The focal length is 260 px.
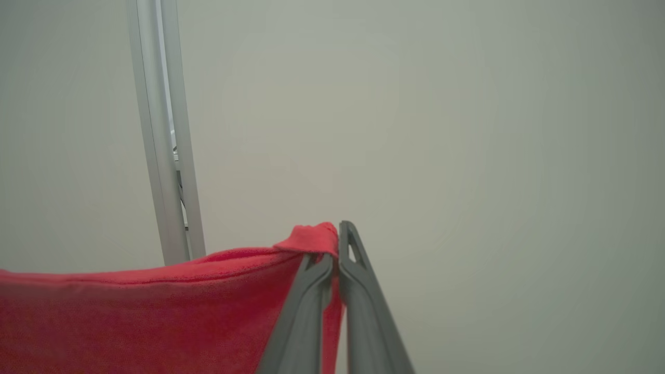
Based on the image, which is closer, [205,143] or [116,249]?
[205,143]

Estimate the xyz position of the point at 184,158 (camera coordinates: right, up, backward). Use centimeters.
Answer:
(-24.9, 8.4, -42.9)

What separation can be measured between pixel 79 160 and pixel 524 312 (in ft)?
2.591

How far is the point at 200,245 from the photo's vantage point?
45.0 cm

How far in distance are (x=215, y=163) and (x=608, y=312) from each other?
622 millimetres

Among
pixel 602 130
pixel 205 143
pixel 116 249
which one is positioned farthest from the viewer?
pixel 116 249

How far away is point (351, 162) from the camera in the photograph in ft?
1.240

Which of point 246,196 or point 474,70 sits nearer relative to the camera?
point 474,70

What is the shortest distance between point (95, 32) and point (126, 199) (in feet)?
0.922

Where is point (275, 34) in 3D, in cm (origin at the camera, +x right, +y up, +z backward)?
(-8.1, 24.8, -36.1)

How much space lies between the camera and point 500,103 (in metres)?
0.320

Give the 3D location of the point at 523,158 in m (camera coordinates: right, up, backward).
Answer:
(0.247, 0.065, -0.328)

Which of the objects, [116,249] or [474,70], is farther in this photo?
[116,249]

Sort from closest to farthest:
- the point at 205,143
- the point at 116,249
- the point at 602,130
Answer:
1. the point at 602,130
2. the point at 205,143
3. the point at 116,249

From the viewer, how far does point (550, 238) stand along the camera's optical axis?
1.109 feet

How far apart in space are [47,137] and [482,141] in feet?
2.452

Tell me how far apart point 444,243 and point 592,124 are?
0.231 m

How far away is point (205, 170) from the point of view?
0.425 meters

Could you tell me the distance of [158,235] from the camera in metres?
0.459

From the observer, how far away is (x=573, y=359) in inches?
14.17

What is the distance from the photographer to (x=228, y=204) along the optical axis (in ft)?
1.417

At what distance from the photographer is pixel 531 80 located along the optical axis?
307 millimetres

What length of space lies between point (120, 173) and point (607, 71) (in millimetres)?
730
